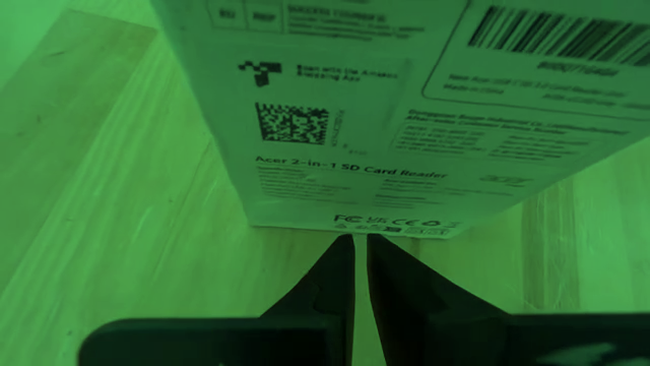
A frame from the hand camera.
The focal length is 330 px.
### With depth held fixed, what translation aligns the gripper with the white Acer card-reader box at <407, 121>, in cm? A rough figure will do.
Right 0 cm, then up 5 cm.

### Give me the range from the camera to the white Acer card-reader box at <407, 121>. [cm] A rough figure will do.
6 cm.

